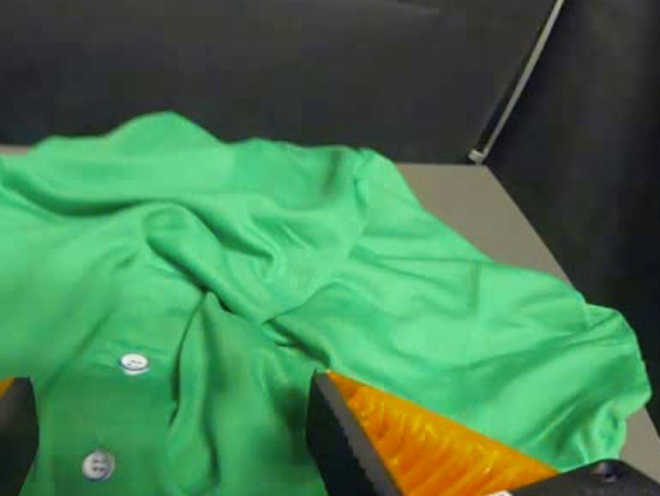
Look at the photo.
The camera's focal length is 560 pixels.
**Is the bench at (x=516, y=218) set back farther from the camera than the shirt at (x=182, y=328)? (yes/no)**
yes

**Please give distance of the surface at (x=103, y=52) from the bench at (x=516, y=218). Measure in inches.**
19.7 inches

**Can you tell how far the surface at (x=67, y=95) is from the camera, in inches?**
23.2 inches

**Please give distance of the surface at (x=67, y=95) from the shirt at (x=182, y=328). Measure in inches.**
20.9 inches

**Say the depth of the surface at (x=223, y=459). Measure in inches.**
6.1 inches

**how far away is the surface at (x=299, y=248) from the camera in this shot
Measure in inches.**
8.9 inches

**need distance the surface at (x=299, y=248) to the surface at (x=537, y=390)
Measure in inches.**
4.6 inches

